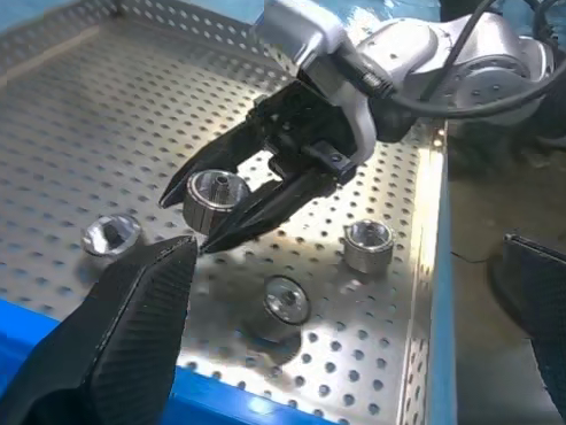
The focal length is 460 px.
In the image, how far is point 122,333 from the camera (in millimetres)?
68

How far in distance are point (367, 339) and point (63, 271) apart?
19.3 centimetres

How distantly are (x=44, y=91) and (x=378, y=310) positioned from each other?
342 millimetres

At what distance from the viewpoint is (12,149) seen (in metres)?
0.343

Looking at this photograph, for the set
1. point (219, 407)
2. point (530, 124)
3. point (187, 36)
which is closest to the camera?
point (219, 407)

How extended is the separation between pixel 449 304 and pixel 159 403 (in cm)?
28.5

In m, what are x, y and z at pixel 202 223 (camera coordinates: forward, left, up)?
(0.278, 0.049, -0.007)

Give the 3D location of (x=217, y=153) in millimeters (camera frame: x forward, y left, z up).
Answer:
(299, 43, 39)

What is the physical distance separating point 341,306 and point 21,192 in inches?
9.22

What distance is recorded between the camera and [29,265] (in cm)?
27.6

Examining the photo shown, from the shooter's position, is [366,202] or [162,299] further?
[366,202]

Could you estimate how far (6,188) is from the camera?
31.5 cm

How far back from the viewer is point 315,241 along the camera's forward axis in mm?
333

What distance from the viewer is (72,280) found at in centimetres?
27.4

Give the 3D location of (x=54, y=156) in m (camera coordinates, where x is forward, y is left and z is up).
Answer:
(0.345, 0.173, 0.042)

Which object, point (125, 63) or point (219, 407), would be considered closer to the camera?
point (219, 407)

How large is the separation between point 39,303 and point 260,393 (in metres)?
0.136

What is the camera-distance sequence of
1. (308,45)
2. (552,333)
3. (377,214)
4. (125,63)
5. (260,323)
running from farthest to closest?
(125,63) → (377,214) → (260,323) → (308,45) → (552,333)

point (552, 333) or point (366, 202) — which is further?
point (366, 202)

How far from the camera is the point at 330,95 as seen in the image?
24.6cm

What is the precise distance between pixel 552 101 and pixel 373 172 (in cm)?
15.7

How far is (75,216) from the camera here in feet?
1.011

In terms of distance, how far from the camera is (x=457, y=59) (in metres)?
0.280
